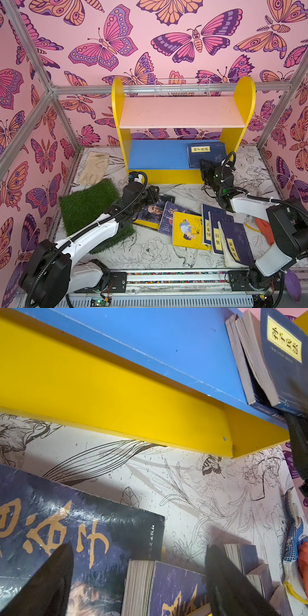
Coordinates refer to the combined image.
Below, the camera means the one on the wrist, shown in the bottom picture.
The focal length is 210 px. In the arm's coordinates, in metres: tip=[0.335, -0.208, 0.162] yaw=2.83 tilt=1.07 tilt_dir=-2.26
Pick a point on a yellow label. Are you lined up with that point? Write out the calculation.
Yellow label: pixel (284, 338)
Spot straight below the gripper: (50, 557)
Gap right in the image: about 0.209 m
Gap up in the image: about 0.239 m
Image right, in the arm's axes = (cos(yaw), sin(yaw)) = (cos(2.83), sin(2.83)) = (-0.952, 0.307)
Image up, in the arm's axes = (-sin(yaw), cos(yaw)) = (-0.307, -0.952)
Move = gap right * image right + gap up * image up = 0.209 * (-0.952, 0.307) + 0.239 * (-0.307, -0.952) = (-0.272, -0.163) m
New position = tip + move = (0.335, -0.208) + (-0.272, -0.163) = (0.063, -0.371) m
Length of the move = sqrt((-0.272)^2 + (-0.163)^2) = 0.317 m
Lined up (within 0.02 m)? 0.317 >= 0.02, so no
